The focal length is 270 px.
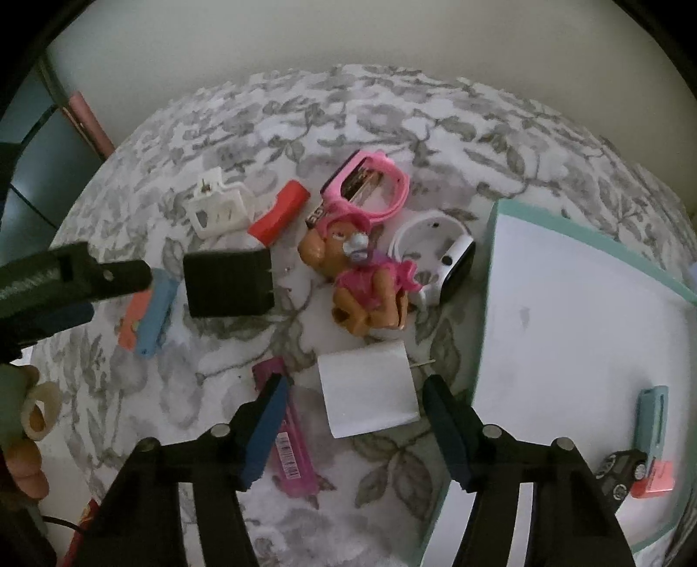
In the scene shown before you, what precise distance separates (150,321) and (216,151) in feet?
0.67

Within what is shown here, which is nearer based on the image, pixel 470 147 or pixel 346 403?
pixel 346 403

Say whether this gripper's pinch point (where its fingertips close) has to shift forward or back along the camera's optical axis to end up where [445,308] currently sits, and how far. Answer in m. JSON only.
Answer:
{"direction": "forward", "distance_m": 0.025}

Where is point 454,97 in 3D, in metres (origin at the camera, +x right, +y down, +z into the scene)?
(0.128, -0.264, 0.243)

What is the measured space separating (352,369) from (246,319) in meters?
0.09

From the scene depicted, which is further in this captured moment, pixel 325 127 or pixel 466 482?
pixel 325 127

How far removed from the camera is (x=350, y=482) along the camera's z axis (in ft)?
0.41

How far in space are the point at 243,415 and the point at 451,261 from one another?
11.7cm

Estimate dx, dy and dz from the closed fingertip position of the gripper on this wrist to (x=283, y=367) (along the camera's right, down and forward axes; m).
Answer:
(-0.041, -0.002, 0.020)

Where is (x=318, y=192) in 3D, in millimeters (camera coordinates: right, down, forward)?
(-28, -93, 201)

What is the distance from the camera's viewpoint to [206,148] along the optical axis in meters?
0.27

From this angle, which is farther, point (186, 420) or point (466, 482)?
point (186, 420)

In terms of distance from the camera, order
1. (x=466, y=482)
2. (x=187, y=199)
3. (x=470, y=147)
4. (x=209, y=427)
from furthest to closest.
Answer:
(x=187, y=199) → (x=470, y=147) → (x=209, y=427) → (x=466, y=482)

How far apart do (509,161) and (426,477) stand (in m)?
0.26

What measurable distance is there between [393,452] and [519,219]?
16.5cm

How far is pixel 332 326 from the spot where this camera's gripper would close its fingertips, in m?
0.04

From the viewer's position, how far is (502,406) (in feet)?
0.42

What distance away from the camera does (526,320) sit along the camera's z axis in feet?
0.46

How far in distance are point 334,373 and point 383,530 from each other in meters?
0.10

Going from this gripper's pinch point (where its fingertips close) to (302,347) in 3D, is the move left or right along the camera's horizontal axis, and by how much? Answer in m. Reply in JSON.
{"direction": "left", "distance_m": 0.031}

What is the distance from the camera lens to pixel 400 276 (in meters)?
0.12

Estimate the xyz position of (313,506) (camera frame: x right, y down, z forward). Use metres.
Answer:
(-0.022, 0.113, 0.121)

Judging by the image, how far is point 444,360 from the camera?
144 millimetres

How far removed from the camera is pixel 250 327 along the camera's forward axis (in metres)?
0.17

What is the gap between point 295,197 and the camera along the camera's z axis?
0.18 meters

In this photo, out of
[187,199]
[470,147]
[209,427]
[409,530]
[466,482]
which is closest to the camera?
[466,482]

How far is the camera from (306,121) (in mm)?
248
